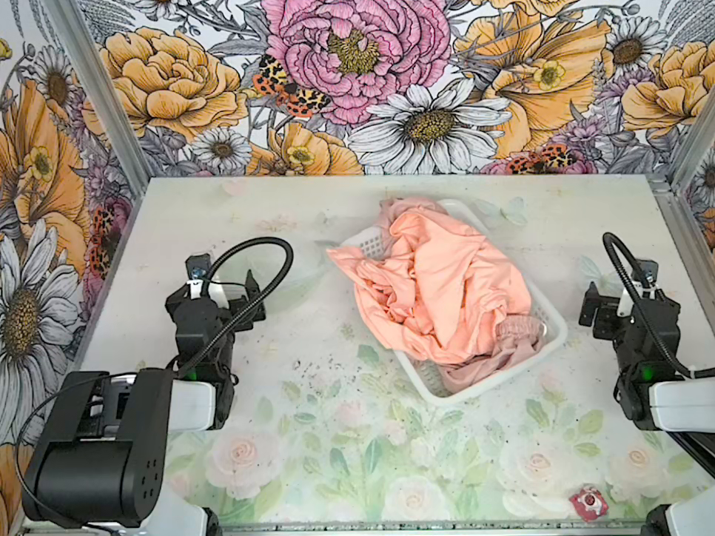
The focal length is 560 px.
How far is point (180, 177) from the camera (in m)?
1.27
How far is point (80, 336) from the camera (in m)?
1.03
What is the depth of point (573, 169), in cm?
127.8
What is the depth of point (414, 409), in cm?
90.8
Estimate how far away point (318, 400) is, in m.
0.92
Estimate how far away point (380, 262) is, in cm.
94.1
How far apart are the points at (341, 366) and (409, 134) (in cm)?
50.8
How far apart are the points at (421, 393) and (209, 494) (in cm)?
34.5
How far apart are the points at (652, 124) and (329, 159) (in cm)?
68.9
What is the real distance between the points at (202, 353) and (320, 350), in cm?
31.0
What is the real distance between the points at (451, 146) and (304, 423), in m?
0.65
